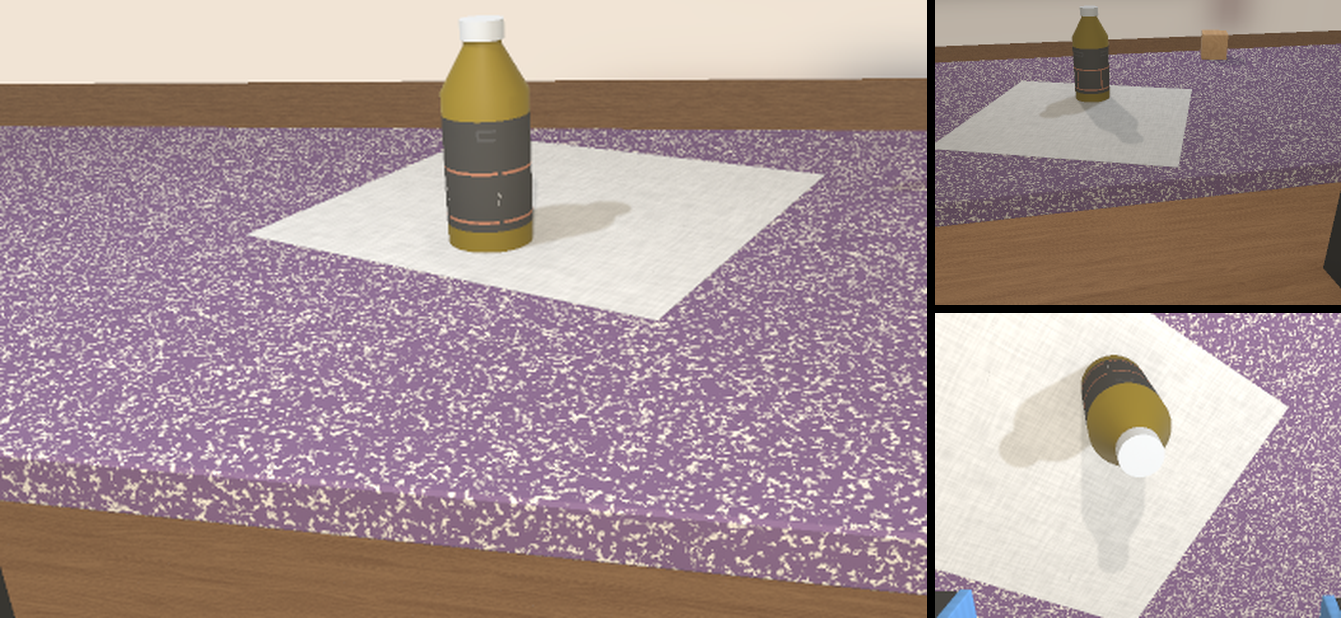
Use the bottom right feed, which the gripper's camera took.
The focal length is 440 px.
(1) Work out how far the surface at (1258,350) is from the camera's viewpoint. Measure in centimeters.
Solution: That's 43 cm.
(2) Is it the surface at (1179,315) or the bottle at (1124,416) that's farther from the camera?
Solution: Probably the surface at (1179,315).
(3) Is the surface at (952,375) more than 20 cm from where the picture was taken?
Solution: yes
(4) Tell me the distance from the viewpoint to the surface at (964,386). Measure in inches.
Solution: The camera is 16 in from the surface at (964,386).
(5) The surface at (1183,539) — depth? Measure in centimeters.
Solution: Depth: 51 cm.
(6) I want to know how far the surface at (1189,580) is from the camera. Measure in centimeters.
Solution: It's about 54 cm away.
